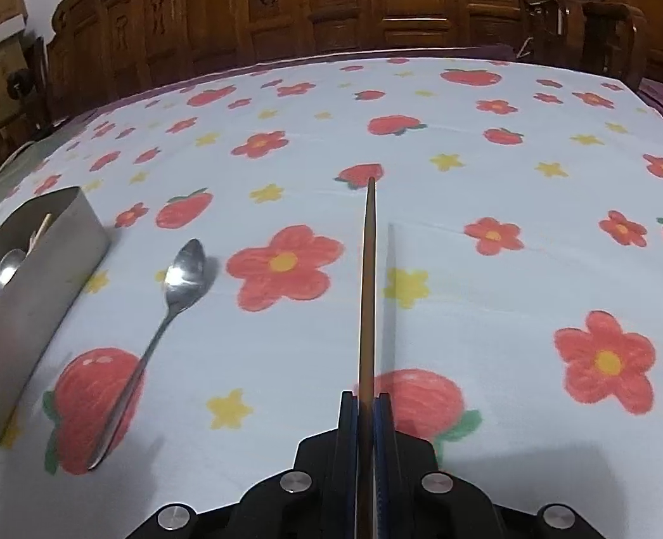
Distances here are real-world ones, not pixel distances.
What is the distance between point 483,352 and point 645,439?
8.6cm

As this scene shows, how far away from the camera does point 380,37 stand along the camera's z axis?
3.447 ft

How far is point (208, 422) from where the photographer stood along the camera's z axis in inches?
6.23

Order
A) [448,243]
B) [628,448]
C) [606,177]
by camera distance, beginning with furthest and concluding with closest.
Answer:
1. [606,177]
2. [448,243]
3. [628,448]

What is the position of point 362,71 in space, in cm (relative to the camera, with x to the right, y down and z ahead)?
(3.9, -28.0, 50.1)

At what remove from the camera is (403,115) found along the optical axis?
36.0 cm

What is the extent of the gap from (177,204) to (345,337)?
204 mm

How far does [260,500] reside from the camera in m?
0.069

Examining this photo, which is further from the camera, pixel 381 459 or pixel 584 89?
pixel 584 89

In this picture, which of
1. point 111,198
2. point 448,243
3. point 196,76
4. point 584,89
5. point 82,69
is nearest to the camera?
point 448,243

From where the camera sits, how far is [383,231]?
0.231 metres

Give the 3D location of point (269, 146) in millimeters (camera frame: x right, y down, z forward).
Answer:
(-59, -115, 351)

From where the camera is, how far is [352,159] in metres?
0.305

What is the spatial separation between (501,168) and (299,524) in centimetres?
27.1

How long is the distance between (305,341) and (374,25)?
1.174m

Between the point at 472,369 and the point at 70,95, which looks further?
the point at 70,95

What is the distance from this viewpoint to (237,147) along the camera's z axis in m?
0.367

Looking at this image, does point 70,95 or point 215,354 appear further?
point 70,95

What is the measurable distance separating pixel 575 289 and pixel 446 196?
0.106 m

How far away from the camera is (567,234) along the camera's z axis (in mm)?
205

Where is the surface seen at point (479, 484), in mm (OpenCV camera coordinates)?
(53, 78, 119)

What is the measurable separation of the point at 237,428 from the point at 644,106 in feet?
1.875

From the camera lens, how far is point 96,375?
0.624 feet
